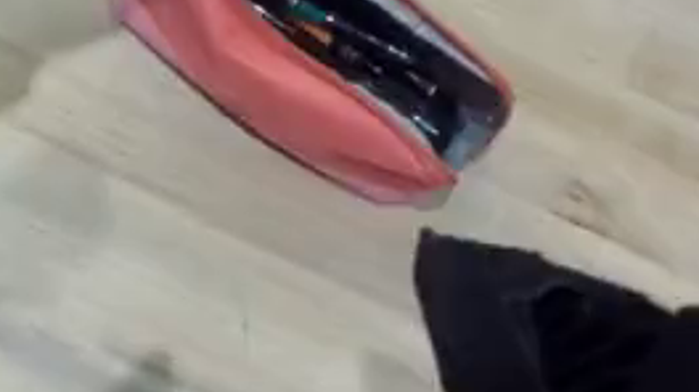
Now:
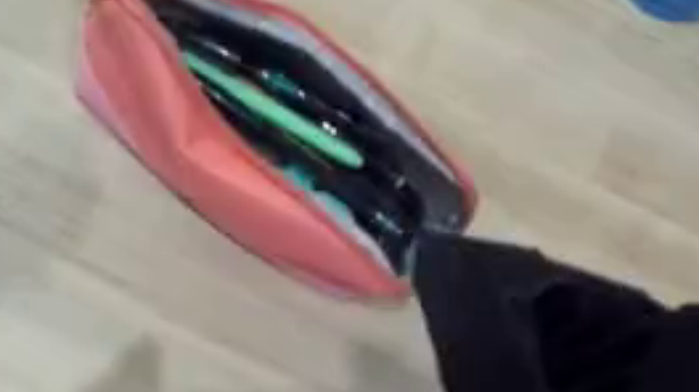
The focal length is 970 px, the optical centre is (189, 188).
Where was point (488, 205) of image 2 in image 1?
[522, 110]
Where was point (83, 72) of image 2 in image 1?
out of view
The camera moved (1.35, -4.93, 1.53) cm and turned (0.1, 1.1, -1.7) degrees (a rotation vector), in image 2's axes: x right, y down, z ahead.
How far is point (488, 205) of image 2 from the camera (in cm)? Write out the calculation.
In image 1: (522, 110)
Lens distortion: small
With the camera's turn undone = (522, 110) rotated by (-0.1, -1.1, 1.7) degrees = (503, 122)
Shift in y = 122 - 205 = -83 px
Pixels from centre = 122 - 188 = -66 px
Depth = (focal length × move down - pixels from centre × move ahead) / shift = (970 × (-4.93) - (-66) × 1.53) / (-83) = (-4782.1 - (-100.98)) / (-83) = -4681.12 / (-83) = 56.4 cm
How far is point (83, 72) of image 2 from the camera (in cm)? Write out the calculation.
In image 1: out of view, so can't triangulate
Depth by eye ≈ 53.5 cm
